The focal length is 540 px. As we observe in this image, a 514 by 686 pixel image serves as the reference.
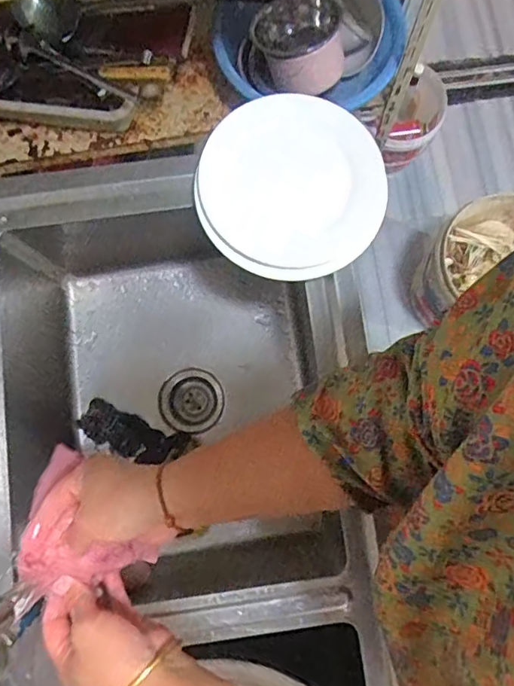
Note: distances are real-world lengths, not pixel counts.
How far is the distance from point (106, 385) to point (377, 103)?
720 millimetres

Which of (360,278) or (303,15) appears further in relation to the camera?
(360,278)

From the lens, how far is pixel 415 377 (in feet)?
1.18

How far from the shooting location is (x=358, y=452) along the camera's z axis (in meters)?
0.37

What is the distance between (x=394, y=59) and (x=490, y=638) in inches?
35.45

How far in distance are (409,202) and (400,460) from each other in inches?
48.38

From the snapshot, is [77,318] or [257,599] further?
[77,318]

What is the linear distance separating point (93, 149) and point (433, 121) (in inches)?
36.29

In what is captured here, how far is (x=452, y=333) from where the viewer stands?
325 mm

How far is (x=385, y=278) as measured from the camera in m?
1.46

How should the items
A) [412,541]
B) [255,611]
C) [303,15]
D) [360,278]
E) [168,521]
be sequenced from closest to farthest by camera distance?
[412,541], [168,521], [255,611], [303,15], [360,278]

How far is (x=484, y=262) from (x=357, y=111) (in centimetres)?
50.6

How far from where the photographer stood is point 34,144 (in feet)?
3.27

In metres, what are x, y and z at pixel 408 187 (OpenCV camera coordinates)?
(0.410, -0.423, 1.434)

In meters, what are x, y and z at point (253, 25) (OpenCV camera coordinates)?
(-0.005, -0.512, 0.847)

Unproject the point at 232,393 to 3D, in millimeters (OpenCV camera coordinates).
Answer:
(-43, 87, 946)

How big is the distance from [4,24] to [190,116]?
0.35m

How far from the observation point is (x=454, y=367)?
12.58 inches

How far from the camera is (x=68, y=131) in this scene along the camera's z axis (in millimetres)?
995

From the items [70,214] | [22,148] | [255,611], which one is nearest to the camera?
[255,611]

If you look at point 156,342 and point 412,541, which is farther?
point 156,342

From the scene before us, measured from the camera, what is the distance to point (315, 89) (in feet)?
3.06

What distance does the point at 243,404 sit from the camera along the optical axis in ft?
3.08
